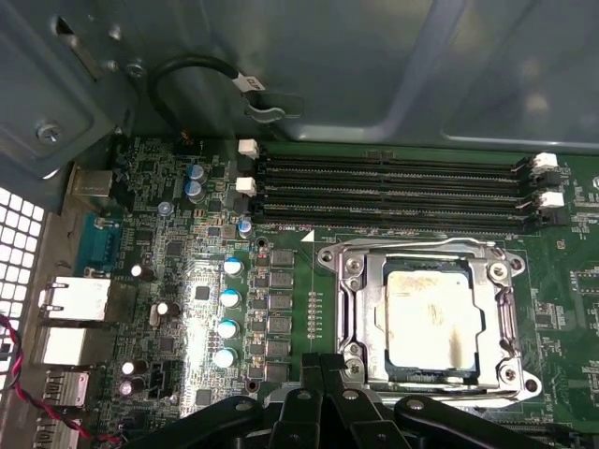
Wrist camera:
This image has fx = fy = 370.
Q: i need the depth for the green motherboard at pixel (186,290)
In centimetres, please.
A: Close to 17.7 centimetres.
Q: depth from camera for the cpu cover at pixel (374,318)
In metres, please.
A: Looks like 0.169 metres.
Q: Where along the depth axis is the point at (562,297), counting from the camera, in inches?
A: Looks like 7.1 inches.
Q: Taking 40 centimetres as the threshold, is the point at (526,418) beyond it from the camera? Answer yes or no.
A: No.
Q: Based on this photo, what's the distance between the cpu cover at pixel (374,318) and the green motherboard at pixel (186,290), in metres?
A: Just about 0.089 metres.
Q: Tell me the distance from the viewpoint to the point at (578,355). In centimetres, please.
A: Looks like 17.2 centimetres.
